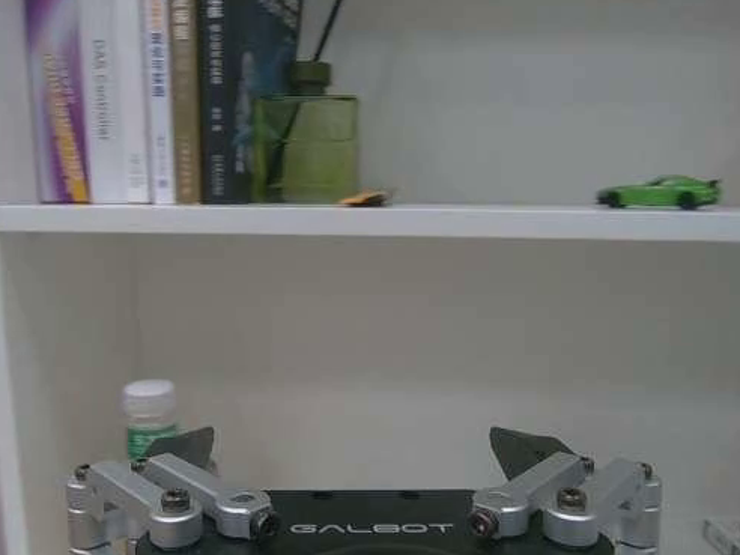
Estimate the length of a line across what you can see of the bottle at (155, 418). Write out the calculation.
Actual size: about 3.7 cm
Edge pixels: (126, 421), (175, 416)
Apparent size = sqrt((175 - 126)^2 + (421 - 416)^2) = 49 px
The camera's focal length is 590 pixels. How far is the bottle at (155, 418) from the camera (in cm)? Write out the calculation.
Depth = focal length * actual size / apparent size = 590 * 3.7 / 49 = 44.6 cm
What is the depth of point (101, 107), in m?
0.454
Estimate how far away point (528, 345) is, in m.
0.641
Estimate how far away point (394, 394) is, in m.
0.664
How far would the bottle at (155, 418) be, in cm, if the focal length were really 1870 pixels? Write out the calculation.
Depth = focal length * actual size / apparent size = 1870 * 3.7 / 49 = 141.2 cm
